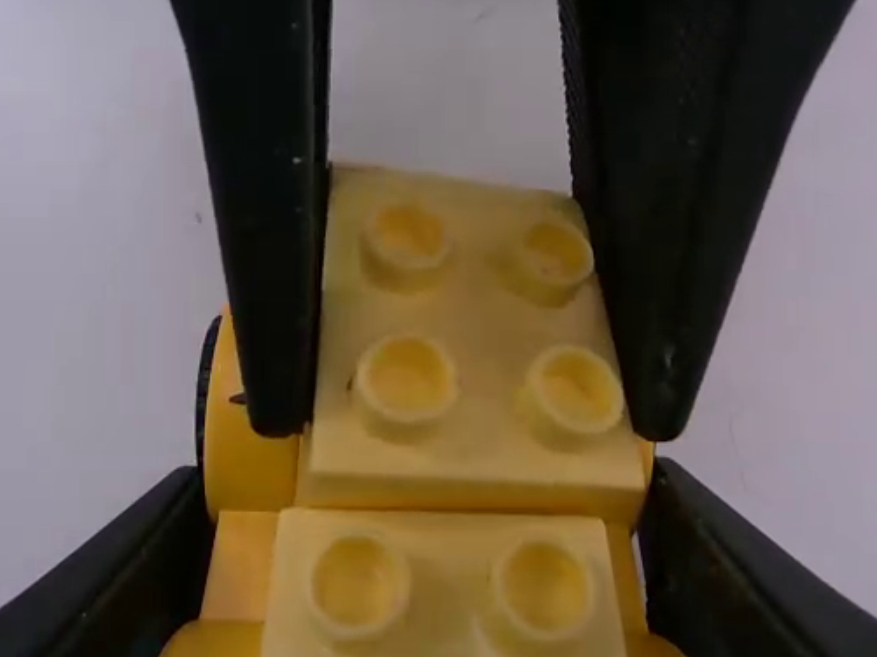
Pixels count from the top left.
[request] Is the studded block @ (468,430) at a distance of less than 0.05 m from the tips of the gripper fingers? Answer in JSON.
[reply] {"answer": true}
